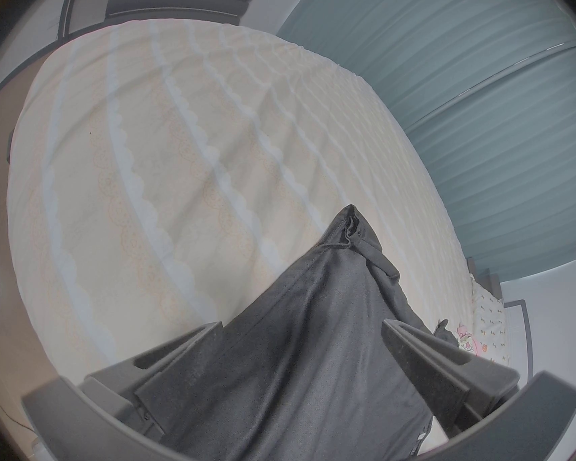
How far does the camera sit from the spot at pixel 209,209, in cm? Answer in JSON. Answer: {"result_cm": 14.6}
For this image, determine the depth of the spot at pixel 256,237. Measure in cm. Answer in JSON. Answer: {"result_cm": 16.1}
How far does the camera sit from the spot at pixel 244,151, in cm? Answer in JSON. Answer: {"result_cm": 18.4}
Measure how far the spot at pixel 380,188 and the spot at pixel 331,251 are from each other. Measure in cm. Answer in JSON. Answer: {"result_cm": 23.2}
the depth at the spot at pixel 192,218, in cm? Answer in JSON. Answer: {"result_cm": 13.6}
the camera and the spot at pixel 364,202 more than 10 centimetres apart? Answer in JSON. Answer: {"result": true}
